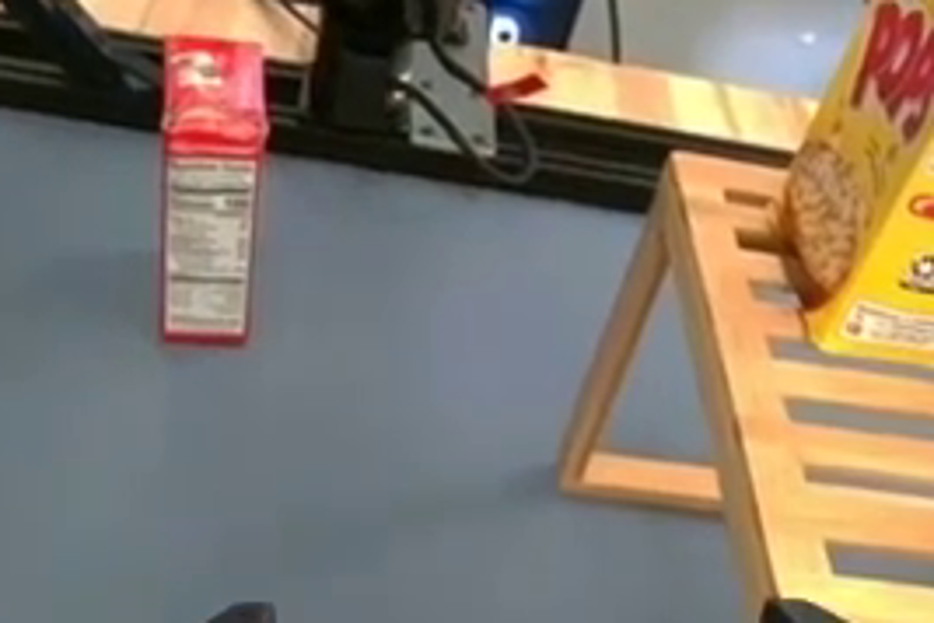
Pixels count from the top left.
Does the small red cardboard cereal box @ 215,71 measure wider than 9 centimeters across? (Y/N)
N
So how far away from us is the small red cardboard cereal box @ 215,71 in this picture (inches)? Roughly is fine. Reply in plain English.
From where the picture was taken, the small red cardboard cereal box @ 215,71 is about 19 inches away.
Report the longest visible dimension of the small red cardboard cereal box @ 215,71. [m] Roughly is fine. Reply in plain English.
The overall length of the small red cardboard cereal box @ 215,71 works out to 0.14 meters.
